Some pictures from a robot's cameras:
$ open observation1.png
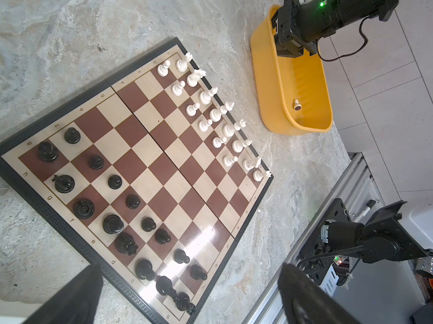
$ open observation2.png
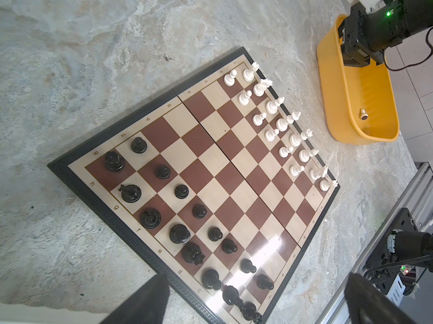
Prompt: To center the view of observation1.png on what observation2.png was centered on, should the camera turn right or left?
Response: Left

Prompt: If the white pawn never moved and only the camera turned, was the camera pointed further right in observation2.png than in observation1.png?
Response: No

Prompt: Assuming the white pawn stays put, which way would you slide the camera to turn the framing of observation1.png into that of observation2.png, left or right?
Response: Left

